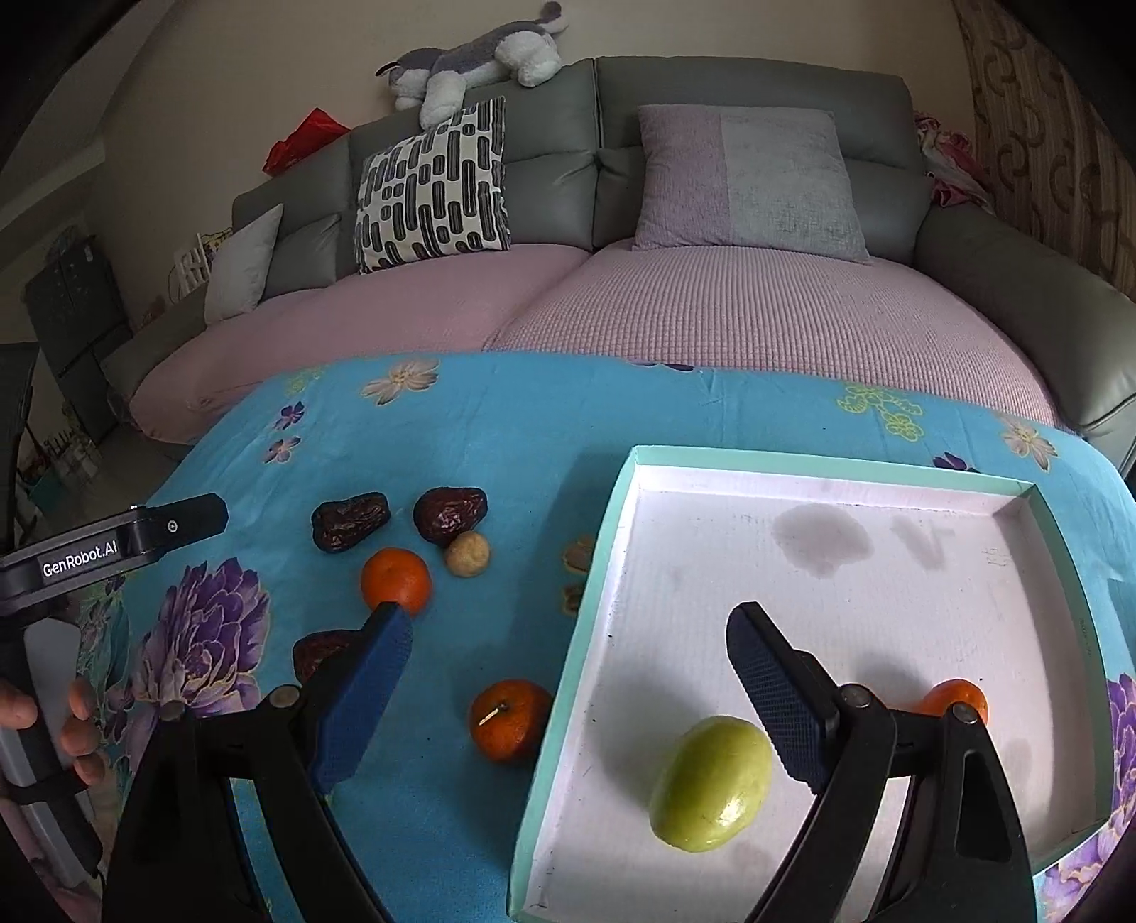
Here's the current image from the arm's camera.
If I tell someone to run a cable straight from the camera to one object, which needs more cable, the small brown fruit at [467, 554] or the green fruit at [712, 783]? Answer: The small brown fruit.
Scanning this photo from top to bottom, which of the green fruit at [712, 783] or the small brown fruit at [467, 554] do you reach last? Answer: The green fruit.
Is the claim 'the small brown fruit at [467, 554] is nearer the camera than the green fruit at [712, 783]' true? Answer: No.
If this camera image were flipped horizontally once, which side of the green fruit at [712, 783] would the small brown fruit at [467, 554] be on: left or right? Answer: Right.
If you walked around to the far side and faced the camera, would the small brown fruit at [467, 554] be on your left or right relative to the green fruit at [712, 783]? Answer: Right.
